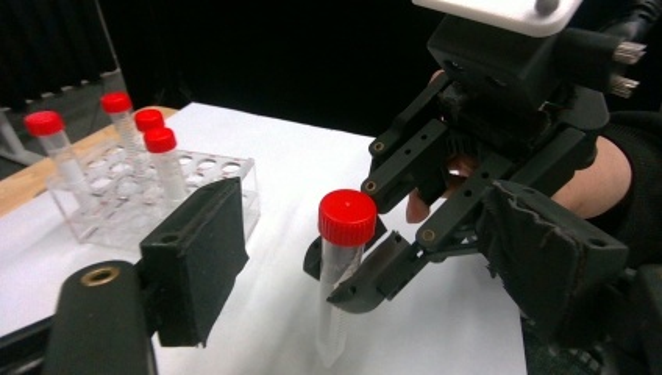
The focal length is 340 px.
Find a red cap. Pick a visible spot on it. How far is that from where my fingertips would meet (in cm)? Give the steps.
Where the fingertips would meet: pixel (360, 210), depth ≈ 11.4 cm
Red cap: pixel (348, 208), depth ≈ 12.4 cm
Forward = object depth - fingertip depth = 12.4 - 11.4 = 1.0 cm
Right of the fingertips ≈ -0.3 cm
Down from the fingertips ≈ 0.0 cm
Total distance = √(forward² + right² + down²) = √(1.0² + (-0.3)² + 0.0²) = 1.0 cm
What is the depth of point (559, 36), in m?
0.112
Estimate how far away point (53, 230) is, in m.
0.333
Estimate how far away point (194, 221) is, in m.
0.079
